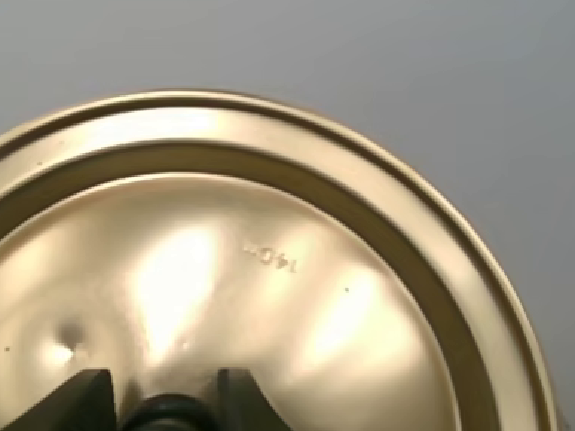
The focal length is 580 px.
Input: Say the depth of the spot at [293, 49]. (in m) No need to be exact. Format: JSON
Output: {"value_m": 0.39}
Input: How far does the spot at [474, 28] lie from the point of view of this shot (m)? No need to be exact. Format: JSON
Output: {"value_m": 0.36}
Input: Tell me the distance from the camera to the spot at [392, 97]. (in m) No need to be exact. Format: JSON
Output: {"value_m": 0.39}
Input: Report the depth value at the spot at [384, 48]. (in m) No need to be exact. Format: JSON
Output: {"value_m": 0.38}
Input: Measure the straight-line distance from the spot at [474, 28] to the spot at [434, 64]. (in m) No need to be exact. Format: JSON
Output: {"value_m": 0.03}
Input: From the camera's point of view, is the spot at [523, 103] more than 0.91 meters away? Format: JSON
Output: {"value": false}
